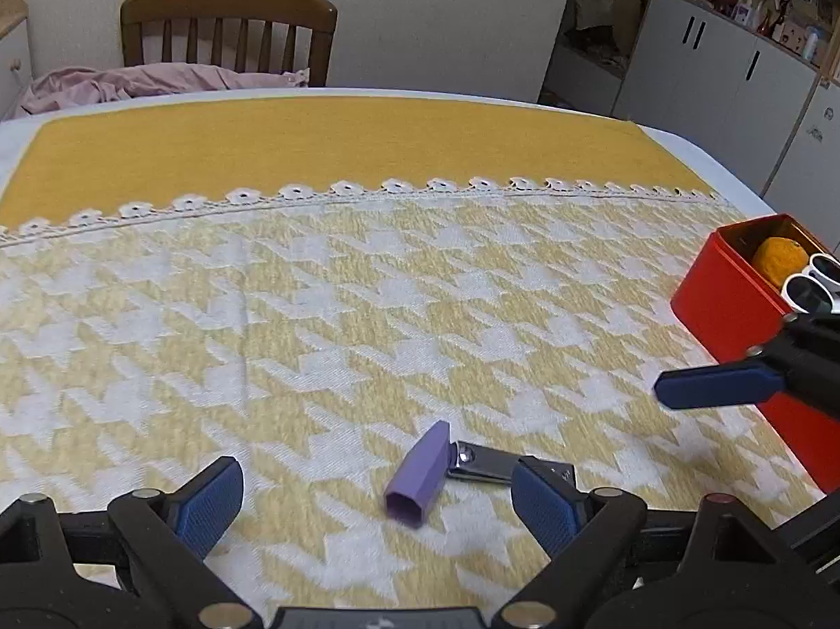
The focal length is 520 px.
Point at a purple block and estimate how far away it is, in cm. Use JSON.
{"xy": [411, 492], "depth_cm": 17.6}
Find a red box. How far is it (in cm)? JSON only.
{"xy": [725, 303], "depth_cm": 26.9}
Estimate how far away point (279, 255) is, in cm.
28.1
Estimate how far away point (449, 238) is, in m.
0.319
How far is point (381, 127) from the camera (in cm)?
41.6
